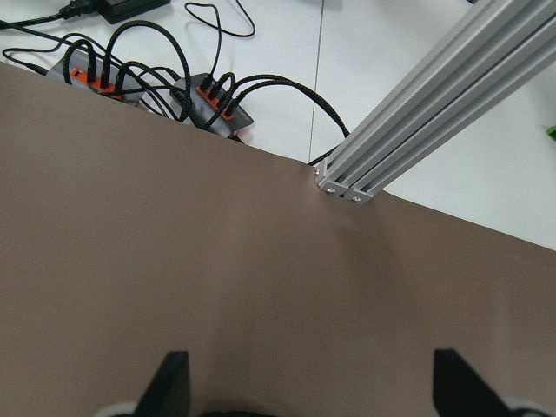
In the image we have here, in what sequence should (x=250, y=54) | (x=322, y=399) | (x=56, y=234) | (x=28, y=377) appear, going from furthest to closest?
(x=250, y=54) > (x=322, y=399) > (x=56, y=234) > (x=28, y=377)

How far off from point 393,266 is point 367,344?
10.1 cm

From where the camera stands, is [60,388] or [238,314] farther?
[238,314]

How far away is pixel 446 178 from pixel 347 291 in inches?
15.08

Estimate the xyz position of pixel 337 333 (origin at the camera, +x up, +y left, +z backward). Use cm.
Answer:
(-11.9, -5.8, -39.4)

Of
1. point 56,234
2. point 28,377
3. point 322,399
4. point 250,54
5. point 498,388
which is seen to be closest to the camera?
point 28,377

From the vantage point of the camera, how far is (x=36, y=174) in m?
0.342

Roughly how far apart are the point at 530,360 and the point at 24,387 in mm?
525

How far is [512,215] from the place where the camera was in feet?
2.410

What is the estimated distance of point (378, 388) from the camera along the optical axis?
1.264 feet

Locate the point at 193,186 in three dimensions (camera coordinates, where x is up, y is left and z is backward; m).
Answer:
(0.024, 0.084, -0.398)

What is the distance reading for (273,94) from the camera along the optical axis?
61.0 centimetres

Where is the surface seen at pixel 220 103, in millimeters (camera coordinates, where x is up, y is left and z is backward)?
(134, 73, -506)

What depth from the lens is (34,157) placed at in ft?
1.138

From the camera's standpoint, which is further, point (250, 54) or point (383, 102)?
point (250, 54)

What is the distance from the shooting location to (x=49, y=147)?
35.6 centimetres

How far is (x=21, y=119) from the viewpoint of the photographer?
0.356 meters

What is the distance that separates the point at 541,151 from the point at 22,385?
3.299 feet

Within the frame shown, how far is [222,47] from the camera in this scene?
23.89 inches

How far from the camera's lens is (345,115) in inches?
26.09

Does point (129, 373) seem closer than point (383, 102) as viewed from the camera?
Yes

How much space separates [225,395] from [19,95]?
31.9cm
